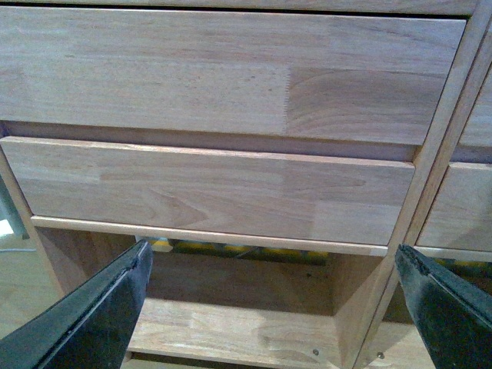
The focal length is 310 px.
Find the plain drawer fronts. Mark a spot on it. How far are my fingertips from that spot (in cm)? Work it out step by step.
Where the fingertips would meet: pixel (272, 253), depth: about 10.2 cm
Plain drawer fronts: pixel (207, 185), depth: about 42.0 cm
Ahead = object depth - fingertip depth = 42.0 - 10.2 = 31.8 cm
Right of the fingertips: about -6.0 cm
Down from the fingertips: about -2.6 cm
Total distance = sqrt(ahead^2 + right^2 + down^2) = sqrt(31.8^2 + (-6.0)^2 + (-2.6)^2) = 32.5 cm
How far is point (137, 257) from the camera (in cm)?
8.9
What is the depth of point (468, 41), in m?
0.298
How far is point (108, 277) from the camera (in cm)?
7.9
